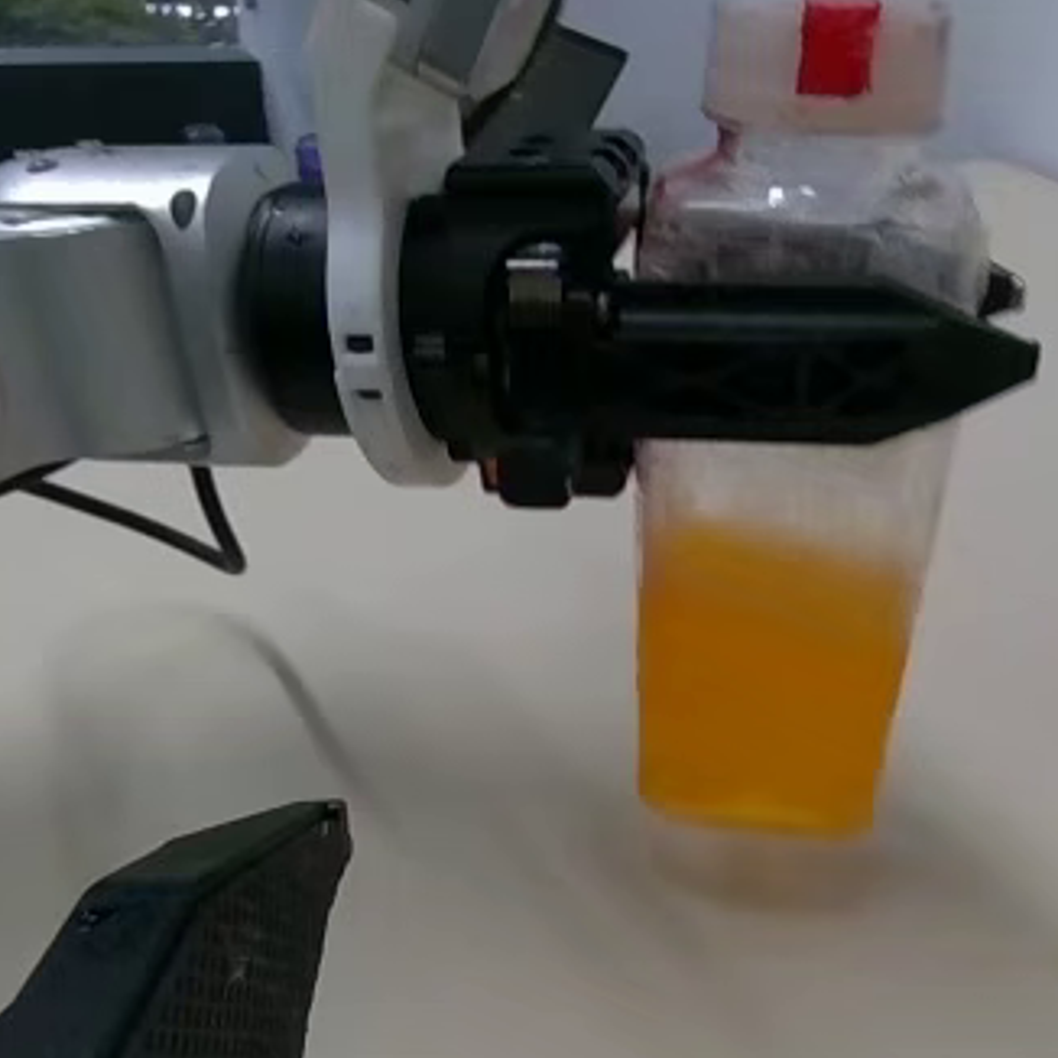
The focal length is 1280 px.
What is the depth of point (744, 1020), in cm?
26.8
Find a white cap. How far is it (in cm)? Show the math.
Location: (806, 60)
Endpoints: (712, 52), (948, 68)
Span in pixels = sqrt((948 - 712)**2 + (68 - 52)**2) = 237 px
Physical span ~ 4.0 cm
Distance = focal length * physical span / span in pixels = 1280 * 4.0 / 237 = 21.6 cm
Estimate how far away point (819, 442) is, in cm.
22.0
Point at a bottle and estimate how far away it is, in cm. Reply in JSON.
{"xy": [783, 553], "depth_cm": 24.9}
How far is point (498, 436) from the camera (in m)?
0.237
